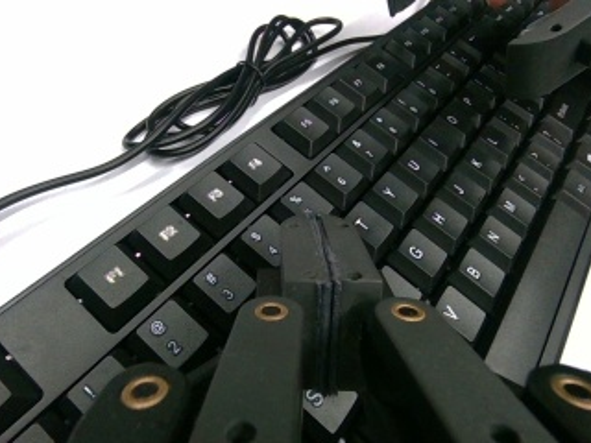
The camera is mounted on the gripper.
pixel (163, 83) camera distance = 17.6cm
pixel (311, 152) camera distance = 14.7cm
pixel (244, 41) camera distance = 20.7cm
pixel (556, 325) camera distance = 13.8cm
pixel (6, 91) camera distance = 15.4cm
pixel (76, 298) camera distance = 10.2cm
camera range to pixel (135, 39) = 18.9cm
